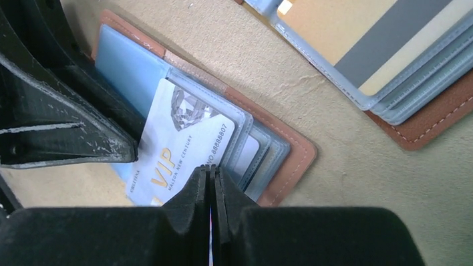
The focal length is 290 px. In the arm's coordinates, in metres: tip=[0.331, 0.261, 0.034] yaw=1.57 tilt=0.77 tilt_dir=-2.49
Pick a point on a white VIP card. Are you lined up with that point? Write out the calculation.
White VIP card: at (187, 131)
Spot straight below the gripper: (215, 158)
Gap right in the image ≈ -0.019 m
Gap up in the image ≈ 0.011 m
Image right, in the arm's axes = (cos(yaw), sin(yaw)) = (cos(1.57), sin(1.57)) = (0.001, 1.000)
Image up, in the arm's axes = (-sin(yaw), cos(yaw)) = (-1.000, 0.001)
Move = gap right × image right + gap up × image up = -0.019 × (0.001, 1.000) + 0.011 × (-1.000, 0.001) = (-0.011, -0.019) m
New position = tip + move = (0.331, 0.261) + (-0.011, -0.019) = (0.320, 0.242) m
Distance to move = √((-0.011)² + (-0.019)²) = 0.022 m
Lined up (within 0.02 m)? 0.022 ≥ 0.02, so no
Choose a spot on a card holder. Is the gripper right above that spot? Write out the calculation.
Card holder: at (300, 156)
Spot straight below the gripper: (215, 158)
Gap right in the image ≈ 0.039 m
Gap up in the image ≈ 0.002 m
Image right, in the arm's axes = (cos(yaw), sin(yaw)) = (cos(1.57), sin(1.57)) = (0.001, 1.000)
Image up, in the arm's axes = (-sin(yaw), cos(yaw)) = (-1.000, 0.001)
Move = gap right × image right + gap up × image up = 0.039 × (0.001, 1.000) + 0.002 × (-1.000, 0.001) = (-0.002, 0.039) m
New position = tip + move = (0.331, 0.261) + (-0.002, 0.039) = (0.329, 0.300) m
Distance to move = √((-0.002)² + 0.039²) = 0.039 m
Lined up (within 0.02 m)? 0.039 ≥ 0.02, so no
